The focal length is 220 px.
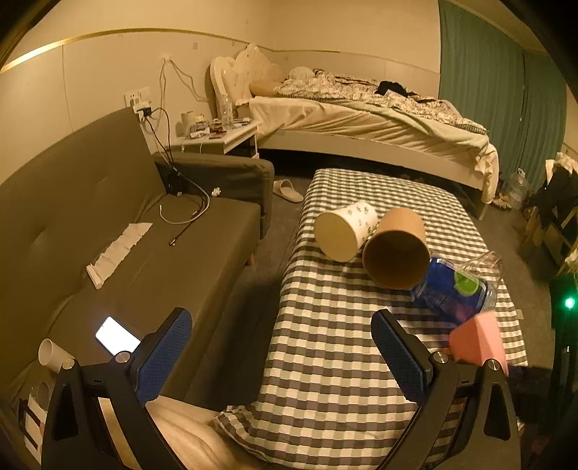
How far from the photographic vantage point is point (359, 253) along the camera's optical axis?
308 mm

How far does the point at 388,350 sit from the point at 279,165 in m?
1.75

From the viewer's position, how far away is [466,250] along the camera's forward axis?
1.021 feet

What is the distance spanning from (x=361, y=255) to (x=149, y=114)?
3.357 ft

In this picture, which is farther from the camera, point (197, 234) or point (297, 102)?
point (297, 102)

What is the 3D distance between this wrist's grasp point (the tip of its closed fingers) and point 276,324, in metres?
0.12

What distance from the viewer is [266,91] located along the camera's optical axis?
4.502ft

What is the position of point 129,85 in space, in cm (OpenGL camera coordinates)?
(-68.5, 73.4, -62.1)

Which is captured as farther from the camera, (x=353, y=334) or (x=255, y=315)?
(x=255, y=315)

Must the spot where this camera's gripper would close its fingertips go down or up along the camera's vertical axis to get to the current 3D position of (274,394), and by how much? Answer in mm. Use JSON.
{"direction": "down", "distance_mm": 105}

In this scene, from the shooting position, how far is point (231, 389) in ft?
1.96

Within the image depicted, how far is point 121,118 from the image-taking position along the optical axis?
1.969 feet

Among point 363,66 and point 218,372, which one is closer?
point 218,372

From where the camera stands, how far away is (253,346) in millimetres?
717

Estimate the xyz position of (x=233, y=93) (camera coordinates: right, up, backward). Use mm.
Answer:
(-333, 1079, -1268)

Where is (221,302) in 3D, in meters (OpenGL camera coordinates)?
(-0.170, -0.158, -0.612)

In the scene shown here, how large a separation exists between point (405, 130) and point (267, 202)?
103.9cm

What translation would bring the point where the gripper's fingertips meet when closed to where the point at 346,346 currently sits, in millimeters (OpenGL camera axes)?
(70, -71, -84)

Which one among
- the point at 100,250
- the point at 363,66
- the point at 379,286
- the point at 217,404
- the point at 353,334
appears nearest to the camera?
the point at 353,334

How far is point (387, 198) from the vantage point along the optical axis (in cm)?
43.1

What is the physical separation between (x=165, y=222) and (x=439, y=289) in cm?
81.0

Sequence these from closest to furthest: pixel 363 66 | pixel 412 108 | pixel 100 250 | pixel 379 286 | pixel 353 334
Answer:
1. pixel 353 334
2. pixel 379 286
3. pixel 100 250
4. pixel 412 108
5. pixel 363 66

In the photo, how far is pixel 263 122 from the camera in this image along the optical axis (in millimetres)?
1324

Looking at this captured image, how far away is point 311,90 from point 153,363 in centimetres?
163.8

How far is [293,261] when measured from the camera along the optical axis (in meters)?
0.31

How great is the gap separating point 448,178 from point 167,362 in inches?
67.15

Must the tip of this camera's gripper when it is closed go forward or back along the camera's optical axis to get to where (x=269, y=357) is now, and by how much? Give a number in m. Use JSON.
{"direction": "forward", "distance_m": 0.080}
